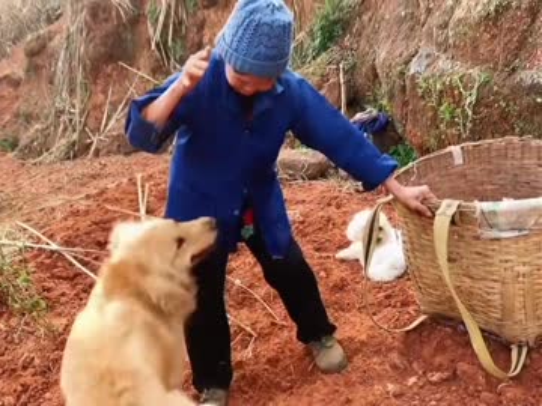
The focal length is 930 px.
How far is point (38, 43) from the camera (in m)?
9.008
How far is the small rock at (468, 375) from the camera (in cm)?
313.3
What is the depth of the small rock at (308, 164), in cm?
536.7
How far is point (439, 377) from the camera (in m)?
3.172
